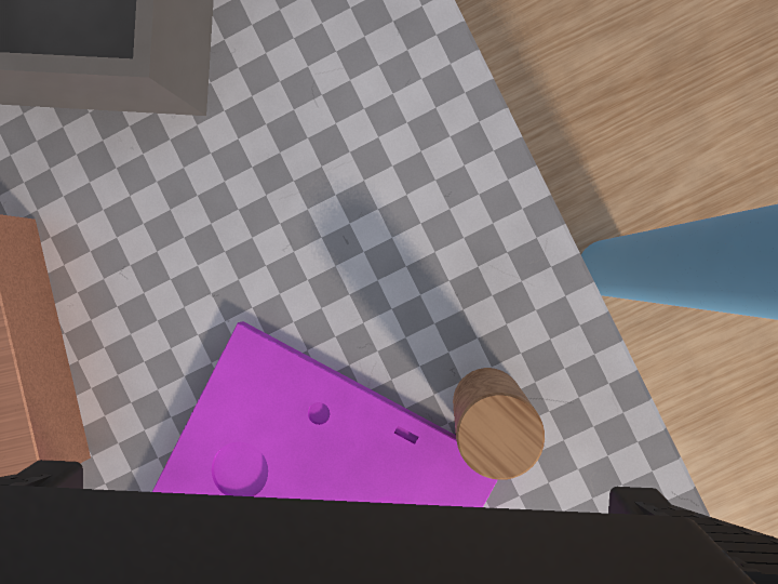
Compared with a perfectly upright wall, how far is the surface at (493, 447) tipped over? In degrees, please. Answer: 90
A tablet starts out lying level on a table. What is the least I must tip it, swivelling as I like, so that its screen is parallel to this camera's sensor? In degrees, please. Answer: 5
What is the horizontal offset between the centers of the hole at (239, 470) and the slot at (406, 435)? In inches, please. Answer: 3
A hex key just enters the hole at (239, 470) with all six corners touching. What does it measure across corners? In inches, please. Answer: 1
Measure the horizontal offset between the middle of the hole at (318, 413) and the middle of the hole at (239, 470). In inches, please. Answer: 2
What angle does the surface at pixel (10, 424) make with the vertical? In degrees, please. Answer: 90
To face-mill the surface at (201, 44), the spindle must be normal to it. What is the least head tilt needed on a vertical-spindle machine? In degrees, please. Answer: 90
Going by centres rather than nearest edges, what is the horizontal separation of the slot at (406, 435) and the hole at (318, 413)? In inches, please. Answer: 2
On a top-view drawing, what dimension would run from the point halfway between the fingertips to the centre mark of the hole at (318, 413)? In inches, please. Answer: 2
